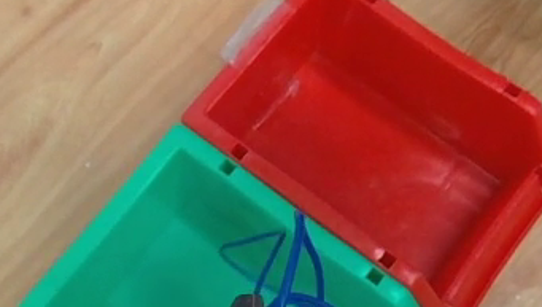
### distance camera the green bin near (121, 268)
Answer in cm. Number only. If it isn't there, say "None".
37.5

### How far off is the spot at (491, 37) from whoever took this picture? Answer in cm. Number only.
45.5

### Locate the red bin with one point. If it isn't there, say "None".
(383, 148)

